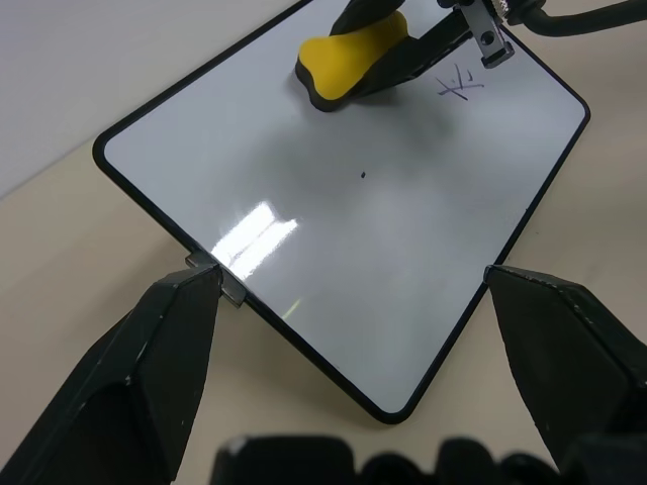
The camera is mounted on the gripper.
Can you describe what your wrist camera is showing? A whiteboard with a black border lies on a pale surface, with a second gripper arm at the top by a yellow and black object, a few pen marks on the board, and my own dark gripper fingers on either side.
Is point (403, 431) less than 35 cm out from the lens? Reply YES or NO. YES
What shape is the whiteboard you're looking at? Rectangular with rounded corners
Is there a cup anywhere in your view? No, there's no cup in view.
